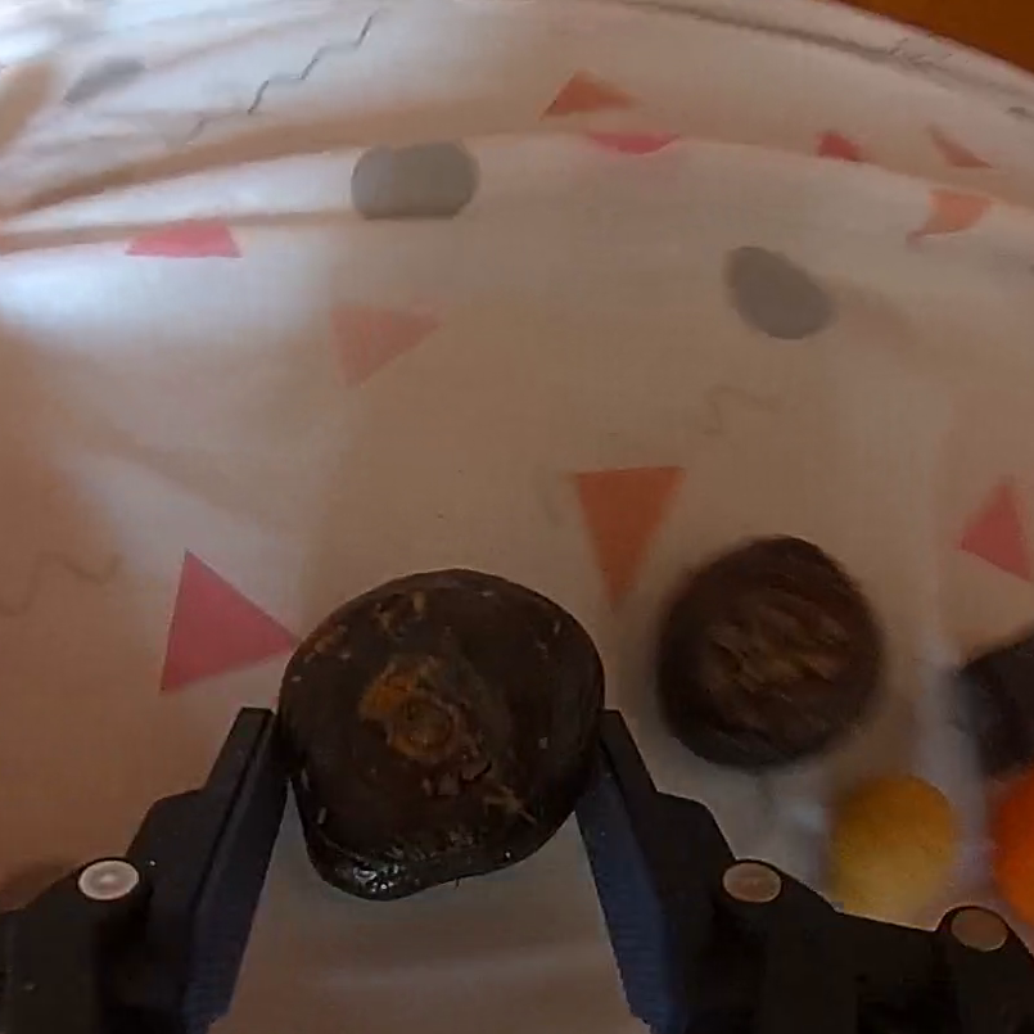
1. Viewed from the camera, which direction does the dark round fruit seen at [436, 714] move if it trades places with the small yellow fruit seen at [893, 830]: left or right?
(A) right (B) left
A
2. Is it untrue that the dark round fruit seen at [436, 714] is not right of the small yellow fruit seen at [893, 830]?
(A) no (B) yes
A
